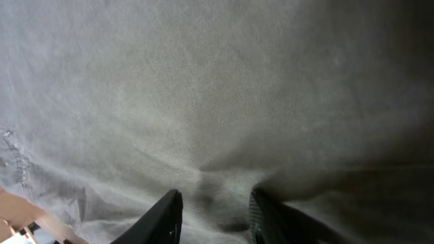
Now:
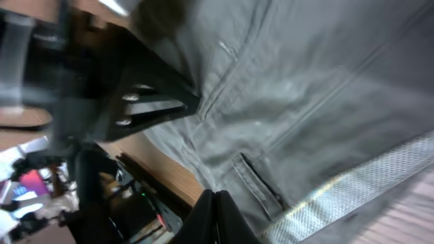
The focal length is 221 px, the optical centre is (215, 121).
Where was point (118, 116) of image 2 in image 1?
moved
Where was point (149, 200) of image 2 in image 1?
out of view
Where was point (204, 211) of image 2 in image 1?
on the gripper
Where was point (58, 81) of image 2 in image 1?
out of view
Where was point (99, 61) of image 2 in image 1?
out of view
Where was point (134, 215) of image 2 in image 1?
out of view
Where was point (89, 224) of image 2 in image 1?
out of view
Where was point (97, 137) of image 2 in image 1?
moved
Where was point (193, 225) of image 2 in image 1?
on the gripper
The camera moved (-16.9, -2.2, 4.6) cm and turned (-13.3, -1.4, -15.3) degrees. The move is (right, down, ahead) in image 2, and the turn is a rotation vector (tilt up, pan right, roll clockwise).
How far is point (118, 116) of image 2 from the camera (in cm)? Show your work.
Same point in image 1: it moved, so can't triangulate
Depth ≈ 14.4 cm
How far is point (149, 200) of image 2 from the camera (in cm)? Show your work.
Same point in image 1: out of view, so can't triangulate
Depth ≈ 39.8 cm
